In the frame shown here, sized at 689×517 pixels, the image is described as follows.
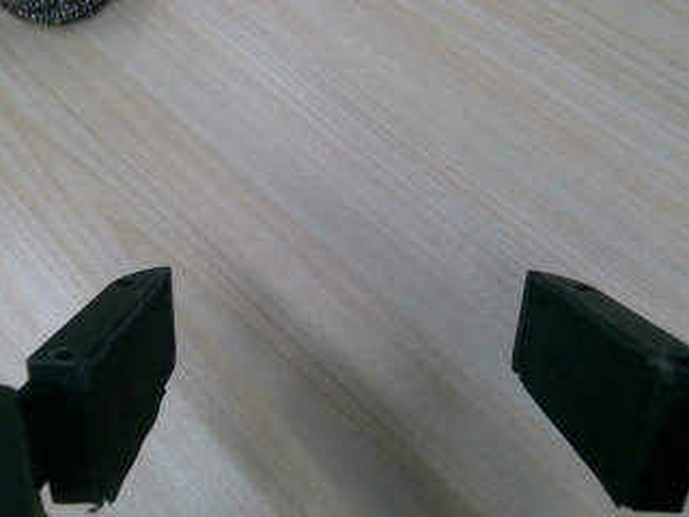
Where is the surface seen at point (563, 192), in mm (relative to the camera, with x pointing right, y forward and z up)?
(66, 148, 20)

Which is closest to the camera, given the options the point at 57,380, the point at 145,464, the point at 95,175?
the point at 57,380

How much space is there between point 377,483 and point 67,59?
17.1 cm

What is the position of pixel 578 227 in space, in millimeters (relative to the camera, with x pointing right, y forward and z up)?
(69, 146, 9)

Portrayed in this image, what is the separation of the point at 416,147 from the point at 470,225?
0.098ft

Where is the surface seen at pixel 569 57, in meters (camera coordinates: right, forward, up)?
(0.073, 0.161, 0.066)

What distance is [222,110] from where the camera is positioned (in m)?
0.152

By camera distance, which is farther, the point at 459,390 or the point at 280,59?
the point at 280,59

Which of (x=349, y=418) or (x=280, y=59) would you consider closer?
(x=349, y=418)

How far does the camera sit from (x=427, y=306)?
0.138m

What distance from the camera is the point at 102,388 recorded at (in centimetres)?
6.3

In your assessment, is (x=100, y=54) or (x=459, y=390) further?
(x=100, y=54)

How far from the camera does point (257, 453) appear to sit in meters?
0.125

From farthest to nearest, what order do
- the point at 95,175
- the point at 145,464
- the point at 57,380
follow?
1. the point at 95,175
2. the point at 145,464
3. the point at 57,380

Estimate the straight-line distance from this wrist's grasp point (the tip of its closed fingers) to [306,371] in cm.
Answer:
3.3

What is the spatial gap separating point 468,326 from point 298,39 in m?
0.110

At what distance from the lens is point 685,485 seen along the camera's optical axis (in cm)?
7.1

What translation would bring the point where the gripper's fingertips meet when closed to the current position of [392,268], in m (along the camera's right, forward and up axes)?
(0.016, 0.028, 0.004)

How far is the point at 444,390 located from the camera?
132 millimetres

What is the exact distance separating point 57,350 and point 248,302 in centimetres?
7.6

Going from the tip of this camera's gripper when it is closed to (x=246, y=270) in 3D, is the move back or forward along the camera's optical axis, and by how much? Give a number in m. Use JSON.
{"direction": "forward", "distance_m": 0.026}

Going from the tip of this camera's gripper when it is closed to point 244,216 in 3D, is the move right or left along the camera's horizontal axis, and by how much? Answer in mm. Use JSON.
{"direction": "left", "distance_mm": 29}

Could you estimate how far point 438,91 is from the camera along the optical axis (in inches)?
6.16

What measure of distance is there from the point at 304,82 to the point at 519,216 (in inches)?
3.18

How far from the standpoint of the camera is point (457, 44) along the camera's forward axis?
0.529ft

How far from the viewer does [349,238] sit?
0.467 ft

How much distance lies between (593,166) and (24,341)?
18.0 centimetres
